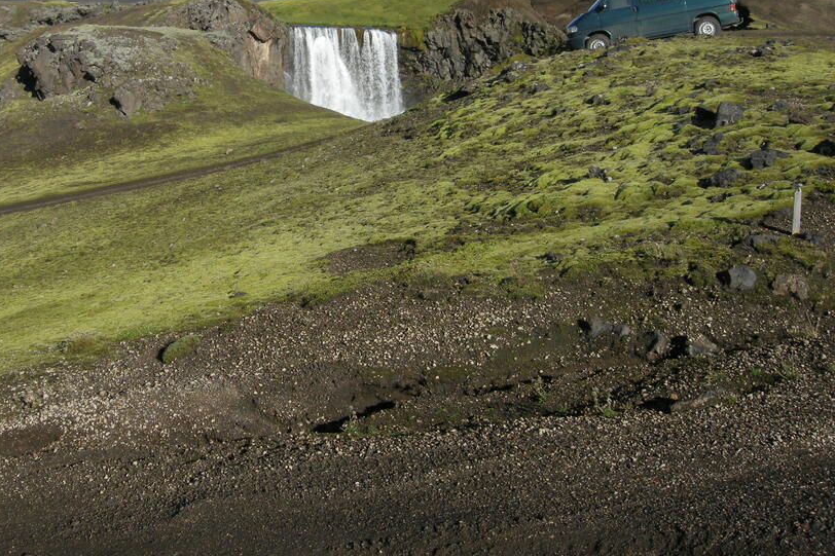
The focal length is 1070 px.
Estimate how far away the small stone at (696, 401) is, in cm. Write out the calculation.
Endpoints: (670, 411), (724, 392)
Actual size ≈ 23.8 cm
Apparent size = sqrt((724 - 670)^2 + (411 - 392)^2) = 57 px
Depth = focal length * actual size / apparent size = 1070 * 23.8 / 57 = 446.8 cm
